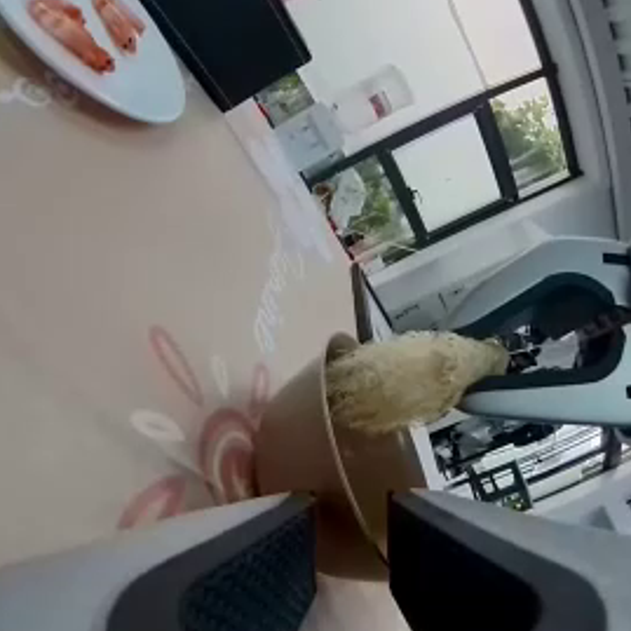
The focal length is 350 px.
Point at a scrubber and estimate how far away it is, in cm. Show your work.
Pixel: (406, 381)
Edges: (408, 332), (425, 424)
Apparent size = sqrt((425 - 408)**2 + (424 - 332)**2) = 94 px
Actual size ~ 4.1 cm
Distance = focal length * actual size / apparent size = 350 * 4.1 / 94 = 15.3 cm
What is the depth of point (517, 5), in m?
2.129
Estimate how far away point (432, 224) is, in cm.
309.5
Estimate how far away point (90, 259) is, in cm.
10.4
